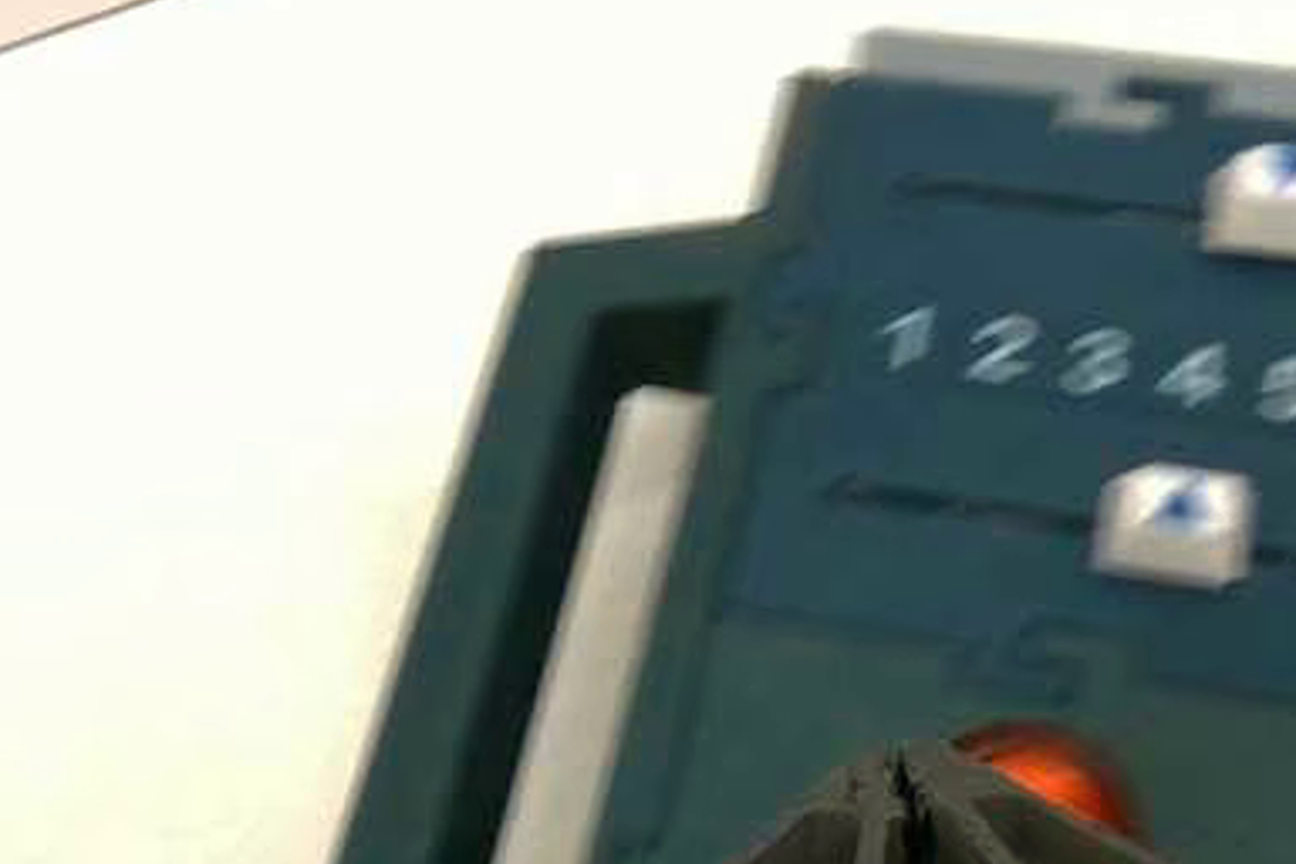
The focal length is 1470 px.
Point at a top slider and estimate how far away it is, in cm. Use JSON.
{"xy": [1284, 204], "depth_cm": 22.3}
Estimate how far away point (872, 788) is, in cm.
12.6
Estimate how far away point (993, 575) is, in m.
0.22
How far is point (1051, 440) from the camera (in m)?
0.22
